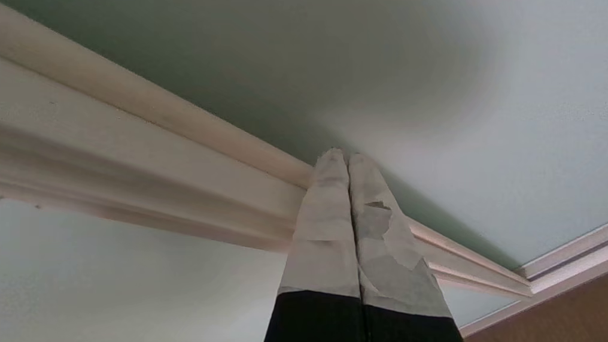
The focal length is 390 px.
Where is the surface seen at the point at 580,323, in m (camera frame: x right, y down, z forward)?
(0.469, 0.258, 0.628)

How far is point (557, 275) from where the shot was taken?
0.588 m

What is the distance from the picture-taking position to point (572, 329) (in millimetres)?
631

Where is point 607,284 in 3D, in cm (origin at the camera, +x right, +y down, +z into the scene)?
(51.2, 19.2, 62.7)

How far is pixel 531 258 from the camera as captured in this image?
0.588m

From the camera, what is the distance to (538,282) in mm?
598

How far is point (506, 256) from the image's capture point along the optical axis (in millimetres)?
550

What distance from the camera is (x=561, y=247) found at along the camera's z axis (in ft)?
1.910

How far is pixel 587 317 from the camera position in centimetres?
62.5

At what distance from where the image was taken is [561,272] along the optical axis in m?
0.585
